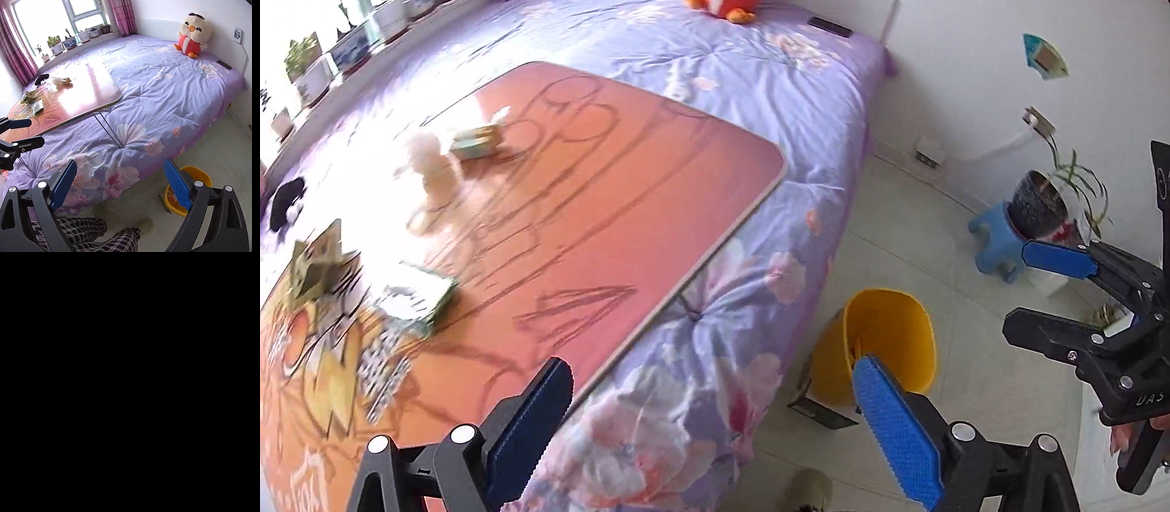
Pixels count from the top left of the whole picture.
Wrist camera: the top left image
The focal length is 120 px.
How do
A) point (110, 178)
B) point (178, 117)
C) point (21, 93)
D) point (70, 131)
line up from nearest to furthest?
point (110, 178), point (178, 117), point (70, 131), point (21, 93)

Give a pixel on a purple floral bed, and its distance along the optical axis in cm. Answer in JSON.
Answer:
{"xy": [169, 100], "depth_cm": 57.2}

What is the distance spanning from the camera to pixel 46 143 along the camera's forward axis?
1.815ft

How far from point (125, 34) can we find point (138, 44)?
1.911 feet

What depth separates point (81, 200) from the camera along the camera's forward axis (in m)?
0.386

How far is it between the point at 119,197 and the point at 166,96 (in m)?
0.749

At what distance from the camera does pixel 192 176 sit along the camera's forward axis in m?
0.521

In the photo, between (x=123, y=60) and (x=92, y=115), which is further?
(x=123, y=60)

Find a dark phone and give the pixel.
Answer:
(224,65)

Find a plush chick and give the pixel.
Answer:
(193, 35)

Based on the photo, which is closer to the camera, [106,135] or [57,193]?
[57,193]

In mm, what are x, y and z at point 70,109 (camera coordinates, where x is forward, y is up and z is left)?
(272, 43, 137)

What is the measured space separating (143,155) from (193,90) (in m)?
0.480

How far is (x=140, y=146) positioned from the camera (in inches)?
18.13

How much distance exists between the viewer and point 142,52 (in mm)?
1112

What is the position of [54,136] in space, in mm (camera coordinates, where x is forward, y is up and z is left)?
(582, -61, 397)

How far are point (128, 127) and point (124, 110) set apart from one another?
0.119m

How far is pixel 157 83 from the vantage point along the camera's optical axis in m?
0.708

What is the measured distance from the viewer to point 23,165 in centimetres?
46.8

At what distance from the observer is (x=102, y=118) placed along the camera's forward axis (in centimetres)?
61.0
